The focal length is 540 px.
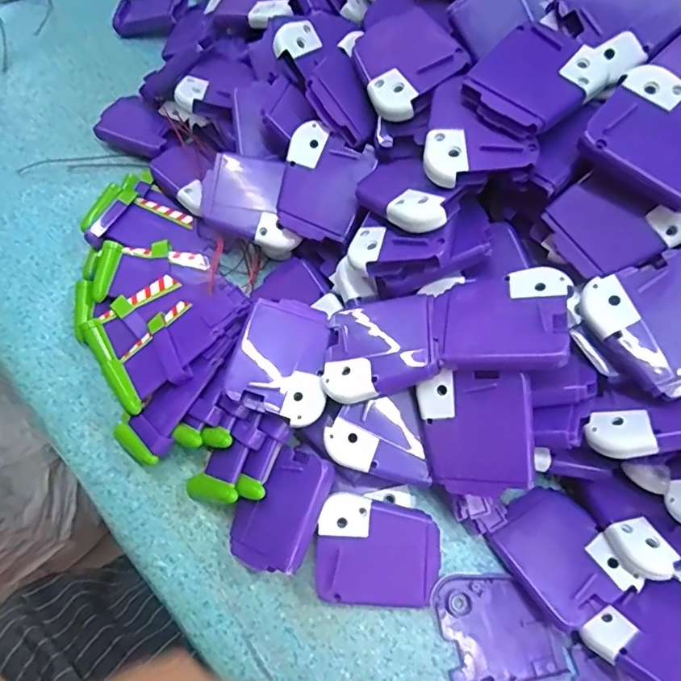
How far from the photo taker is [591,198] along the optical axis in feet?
0.85

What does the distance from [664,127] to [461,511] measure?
200mm

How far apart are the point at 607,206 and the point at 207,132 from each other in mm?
264

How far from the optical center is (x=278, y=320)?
289mm

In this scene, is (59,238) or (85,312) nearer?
(85,312)

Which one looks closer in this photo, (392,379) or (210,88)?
(392,379)

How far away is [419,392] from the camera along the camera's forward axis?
0.876ft

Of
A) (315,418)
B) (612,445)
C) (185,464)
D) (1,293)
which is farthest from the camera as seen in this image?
(1,293)

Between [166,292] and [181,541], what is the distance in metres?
0.14

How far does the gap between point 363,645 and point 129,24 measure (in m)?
0.46

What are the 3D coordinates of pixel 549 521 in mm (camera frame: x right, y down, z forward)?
(107, 93, 278)

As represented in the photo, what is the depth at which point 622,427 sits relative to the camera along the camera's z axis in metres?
0.24

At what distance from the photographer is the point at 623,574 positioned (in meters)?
0.26

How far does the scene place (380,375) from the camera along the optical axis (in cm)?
26.1

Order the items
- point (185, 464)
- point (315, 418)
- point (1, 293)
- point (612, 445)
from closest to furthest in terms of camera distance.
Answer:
point (612, 445) → point (315, 418) → point (185, 464) → point (1, 293)

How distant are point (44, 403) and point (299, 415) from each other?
0.531ft

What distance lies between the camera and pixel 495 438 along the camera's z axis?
0.828 feet

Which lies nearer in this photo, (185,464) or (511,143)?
(511,143)

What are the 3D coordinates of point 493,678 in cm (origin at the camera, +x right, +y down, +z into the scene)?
(7.4, 16.3, 26.2)

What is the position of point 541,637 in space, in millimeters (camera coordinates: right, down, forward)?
(101, 148, 271)

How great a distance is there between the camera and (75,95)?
418 millimetres

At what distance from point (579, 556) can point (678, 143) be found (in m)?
0.20

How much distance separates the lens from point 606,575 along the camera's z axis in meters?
0.26
